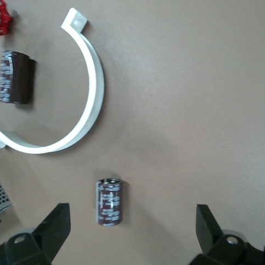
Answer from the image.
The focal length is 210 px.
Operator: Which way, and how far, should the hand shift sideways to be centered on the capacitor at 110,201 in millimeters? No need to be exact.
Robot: Left by 29 mm
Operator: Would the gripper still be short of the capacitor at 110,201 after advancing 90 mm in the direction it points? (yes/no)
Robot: No
